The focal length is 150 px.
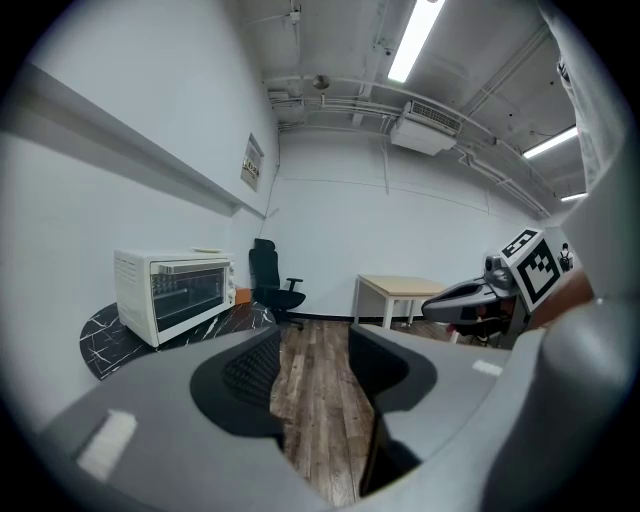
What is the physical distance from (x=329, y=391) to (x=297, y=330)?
99.1cm

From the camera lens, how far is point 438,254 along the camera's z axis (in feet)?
7.156

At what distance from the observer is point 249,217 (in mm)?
1654

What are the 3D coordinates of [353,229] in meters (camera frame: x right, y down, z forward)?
(0.547, -0.346, 2.158)

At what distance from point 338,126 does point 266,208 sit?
6.035 feet

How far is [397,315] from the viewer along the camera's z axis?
2.155m

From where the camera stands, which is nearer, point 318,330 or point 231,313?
point 231,313

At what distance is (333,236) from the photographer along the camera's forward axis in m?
2.156

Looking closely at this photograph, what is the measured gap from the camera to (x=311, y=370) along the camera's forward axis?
43.90 inches

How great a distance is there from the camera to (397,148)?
7.082 feet

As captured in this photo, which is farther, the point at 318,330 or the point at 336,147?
the point at 336,147

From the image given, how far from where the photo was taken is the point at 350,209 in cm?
215.8

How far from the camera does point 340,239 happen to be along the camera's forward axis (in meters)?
2.156

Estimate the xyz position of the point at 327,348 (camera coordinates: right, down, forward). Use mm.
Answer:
(123, 1033, 1468)

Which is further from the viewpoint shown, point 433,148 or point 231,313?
point 433,148

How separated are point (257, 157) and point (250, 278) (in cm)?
150.2

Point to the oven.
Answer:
(175,292)

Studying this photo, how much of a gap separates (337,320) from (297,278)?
887mm
